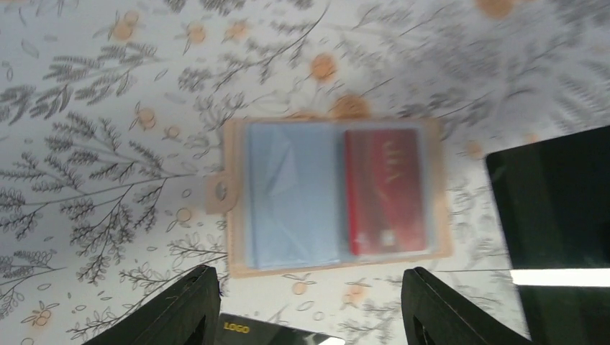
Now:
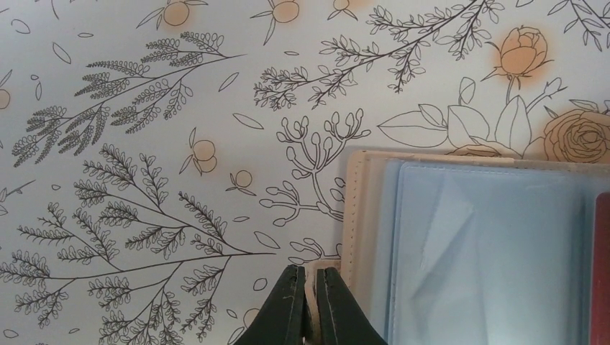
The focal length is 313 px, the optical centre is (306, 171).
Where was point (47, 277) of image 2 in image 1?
[22, 204]
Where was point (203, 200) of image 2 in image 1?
[147, 145]
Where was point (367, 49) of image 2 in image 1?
[244, 60]
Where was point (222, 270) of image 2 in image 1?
[161, 187]
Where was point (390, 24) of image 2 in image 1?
[257, 47]
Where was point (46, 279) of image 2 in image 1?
[22, 205]
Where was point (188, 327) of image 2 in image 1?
[138, 225]
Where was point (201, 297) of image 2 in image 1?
[147, 205]
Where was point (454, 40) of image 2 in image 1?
[290, 58]
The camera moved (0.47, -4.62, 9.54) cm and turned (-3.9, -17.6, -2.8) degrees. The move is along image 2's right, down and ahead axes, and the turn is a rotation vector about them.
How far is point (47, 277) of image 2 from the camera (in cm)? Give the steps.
Match in image 1: (22, 204)
Lens distortion: small
Corrected for the turn = (22, 204) rotated by (3.9, 17.6, 2.8) degrees = (163, 169)
Shift in x = 163 − 47 = 116 px
Pixels from centre = 163 − 306 = -143 px
Depth = (focal length × move right − pixels from centre × move ahead) / shift = (313 × 0.47 − (-143) × 9.54) / 116 = (147.11 − (-1364.22)) / 116 = 1511.33 / 116 = 13.0 cm
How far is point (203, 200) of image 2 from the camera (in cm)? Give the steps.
Match in image 1: (147, 145)
Lens distortion: small
Corrected for the turn = (147, 145) rotated by (3.9, 17.6, 2.8) degrees = (256, 122)
Shift in y = 122 − 200 = -78 px
Pixels from centre = 122 − 171 = -49 px
Depth = (focal length × move down − pixels from centre × move ahead) / shift = (313 × (-4.62) − (-49) × 9.54) / (-78) = (-1446.06 − (-467.46)) / (-78) = -978.6 / (-78) = 12.5 cm
